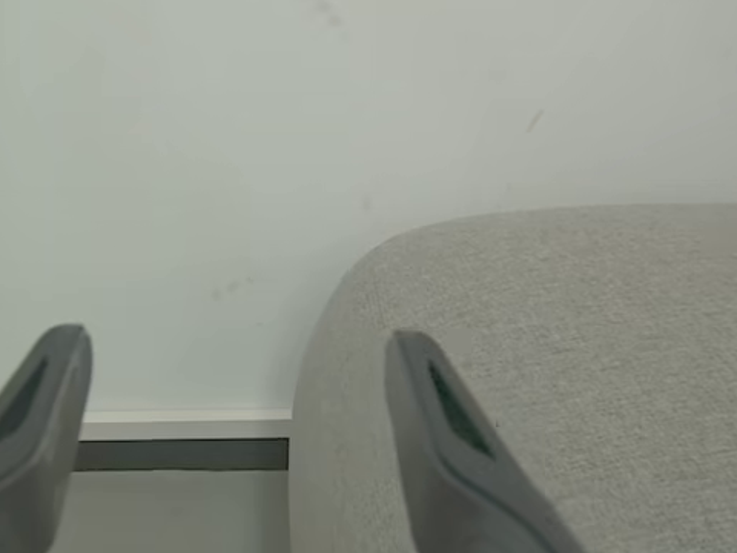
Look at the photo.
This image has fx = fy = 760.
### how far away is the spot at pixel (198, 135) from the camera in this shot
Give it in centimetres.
~54.5 centimetres.

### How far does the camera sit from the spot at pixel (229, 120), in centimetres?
~54.4 centimetres.

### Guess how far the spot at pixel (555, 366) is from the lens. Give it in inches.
~12.6 inches.

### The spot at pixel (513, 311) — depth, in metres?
~0.354 metres.

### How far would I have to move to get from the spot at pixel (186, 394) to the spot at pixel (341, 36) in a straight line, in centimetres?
~34.3 centimetres.

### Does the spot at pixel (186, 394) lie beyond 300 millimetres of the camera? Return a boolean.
True

